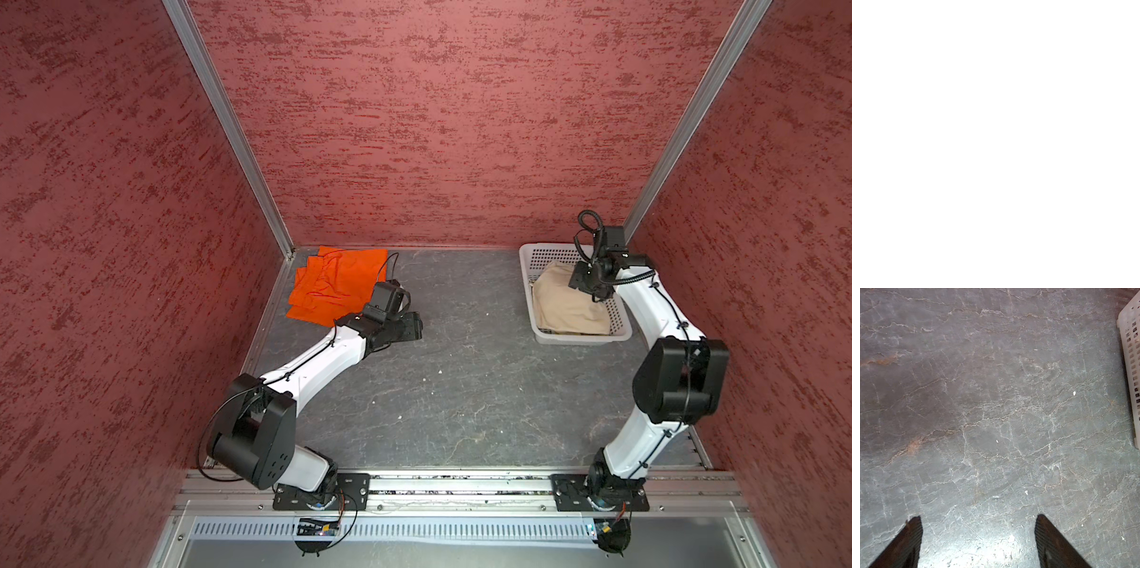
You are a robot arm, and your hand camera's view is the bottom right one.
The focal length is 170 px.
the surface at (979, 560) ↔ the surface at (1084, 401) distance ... 287 mm
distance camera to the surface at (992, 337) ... 253 mm
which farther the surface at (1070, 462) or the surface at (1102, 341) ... the surface at (1102, 341)
